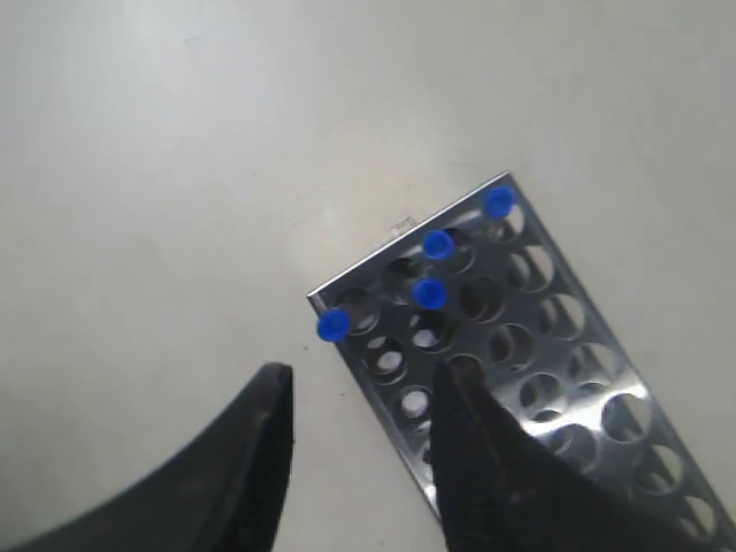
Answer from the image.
**How far off is the surface at <435, 442> from whoever took this picture?**
Depth: 0.112 meters.

**The surface at <401, 271> and the surface at <435, 442>: distance?**
Somewhere around 0.153 meters.

**How far from the camera would you say the surface at <401, 271> is?**
Its depth is about 0.262 meters.

**Estimate the distance from the camera to the surface at <328, 261>.**
Estimated at 0.347 meters.

**Kindly provide the distance between the surface at <665, 229> and the surface at <89, 321>.**
Estimated: 0.353 meters.

**Tell me how far into the scene the surface at <431, 29> sits, measured from the camera.**
About 0.360 meters.

